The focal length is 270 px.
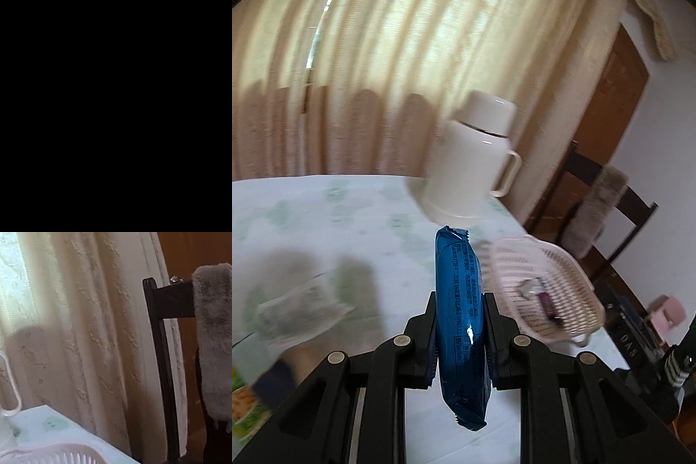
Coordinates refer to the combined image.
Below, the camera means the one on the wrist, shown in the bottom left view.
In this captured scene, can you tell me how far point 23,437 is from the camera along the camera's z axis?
1.306ft

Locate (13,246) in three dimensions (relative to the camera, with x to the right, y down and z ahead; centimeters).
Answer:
(-34.9, -39.3, 89.3)

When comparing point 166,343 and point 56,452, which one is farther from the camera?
point 166,343

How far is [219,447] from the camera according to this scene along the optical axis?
665 millimetres

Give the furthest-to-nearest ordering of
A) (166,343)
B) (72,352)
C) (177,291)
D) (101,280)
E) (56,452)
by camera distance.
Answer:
(101,280)
(72,352)
(166,343)
(177,291)
(56,452)

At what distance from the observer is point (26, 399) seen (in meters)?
0.91

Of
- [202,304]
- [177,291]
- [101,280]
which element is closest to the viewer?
[202,304]

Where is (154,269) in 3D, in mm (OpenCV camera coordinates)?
(172, -344, 1128)

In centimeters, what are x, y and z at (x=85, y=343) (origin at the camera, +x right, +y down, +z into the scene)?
(-11.9, -1.7, 105.3)

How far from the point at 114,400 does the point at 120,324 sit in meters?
0.33

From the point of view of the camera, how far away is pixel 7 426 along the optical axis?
35.8 centimetres

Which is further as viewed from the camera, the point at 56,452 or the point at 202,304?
the point at 202,304

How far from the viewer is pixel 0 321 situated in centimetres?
84.5

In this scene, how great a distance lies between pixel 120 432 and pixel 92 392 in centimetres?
25.0

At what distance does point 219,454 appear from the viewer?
66.7 centimetres

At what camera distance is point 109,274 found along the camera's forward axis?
1114 mm

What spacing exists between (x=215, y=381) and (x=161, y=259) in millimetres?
771

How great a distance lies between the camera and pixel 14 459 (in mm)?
219

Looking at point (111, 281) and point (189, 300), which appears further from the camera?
point (111, 281)

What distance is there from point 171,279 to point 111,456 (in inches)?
46.75

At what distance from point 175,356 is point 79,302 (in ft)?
1.61

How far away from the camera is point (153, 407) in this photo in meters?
1.15

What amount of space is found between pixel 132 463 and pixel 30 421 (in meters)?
0.23
